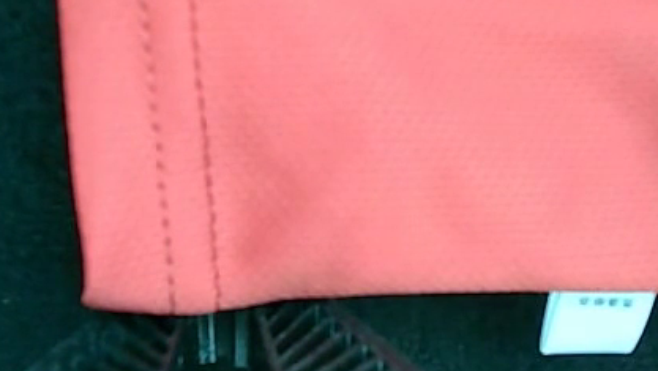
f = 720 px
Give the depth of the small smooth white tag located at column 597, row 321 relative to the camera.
Approximately 4.6 in.
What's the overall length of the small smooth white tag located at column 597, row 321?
Approximately 0.7 in.
